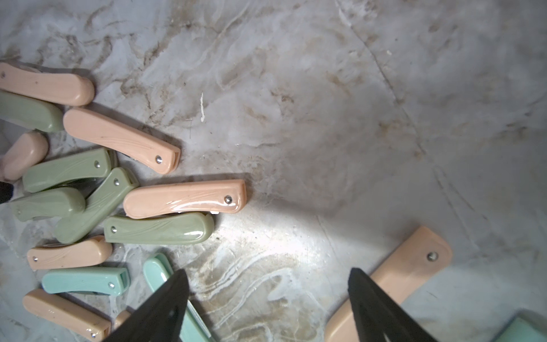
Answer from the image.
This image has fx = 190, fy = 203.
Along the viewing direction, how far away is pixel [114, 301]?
18.1 centimetres
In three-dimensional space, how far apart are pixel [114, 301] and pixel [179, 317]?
15.1 centimetres
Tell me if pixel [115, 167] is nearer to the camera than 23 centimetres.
Yes
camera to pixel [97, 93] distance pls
15.5 centimetres
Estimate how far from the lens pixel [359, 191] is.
12.0 centimetres
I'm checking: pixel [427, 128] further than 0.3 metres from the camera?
No
